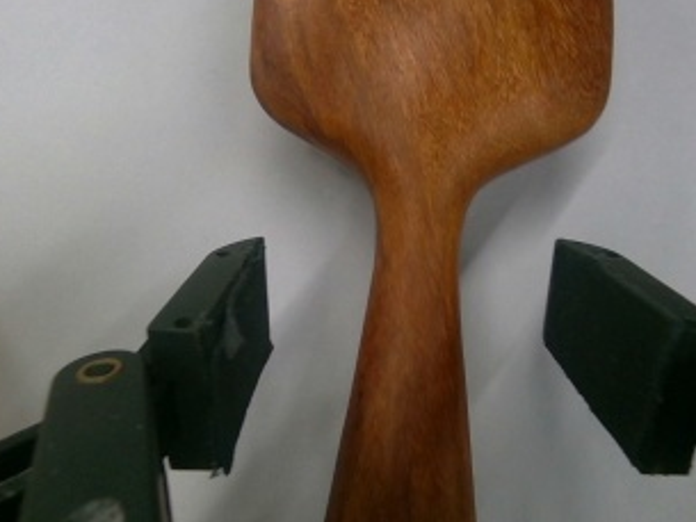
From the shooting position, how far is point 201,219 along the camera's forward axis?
0.135 meters

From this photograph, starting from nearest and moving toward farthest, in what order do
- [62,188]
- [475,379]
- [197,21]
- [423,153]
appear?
[423,153] < [475,379] < [62,188] < [197,21]

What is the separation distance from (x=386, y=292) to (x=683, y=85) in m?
0.119

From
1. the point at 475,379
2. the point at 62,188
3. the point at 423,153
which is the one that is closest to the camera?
the point at 423,153

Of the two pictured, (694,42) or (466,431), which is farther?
(694,42)

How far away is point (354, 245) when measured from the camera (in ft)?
0.429

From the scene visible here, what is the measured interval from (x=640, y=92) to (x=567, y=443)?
10.5 cm

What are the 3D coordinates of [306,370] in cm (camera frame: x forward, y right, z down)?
(11.9, -1.0, 2.6)

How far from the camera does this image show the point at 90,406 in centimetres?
5.7

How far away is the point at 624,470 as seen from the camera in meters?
0.109

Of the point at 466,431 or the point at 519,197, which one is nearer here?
the point at 466,431

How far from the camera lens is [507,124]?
9.1 centimetres

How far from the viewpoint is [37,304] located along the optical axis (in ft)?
0.422

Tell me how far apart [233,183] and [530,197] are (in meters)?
0.082

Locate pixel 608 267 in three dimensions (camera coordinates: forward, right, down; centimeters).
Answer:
(7.9, 4.2, 0.1)

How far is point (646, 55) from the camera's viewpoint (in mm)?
150

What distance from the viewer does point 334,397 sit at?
0.117 m

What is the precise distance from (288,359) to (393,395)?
35mm

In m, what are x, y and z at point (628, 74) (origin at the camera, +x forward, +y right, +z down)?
(0.148, 0.085, -0.057)

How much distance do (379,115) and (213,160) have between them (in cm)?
6.8

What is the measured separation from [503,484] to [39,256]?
13.0 cm

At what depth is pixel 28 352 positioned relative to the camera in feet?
0.407

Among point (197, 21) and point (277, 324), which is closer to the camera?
point (277, 324)
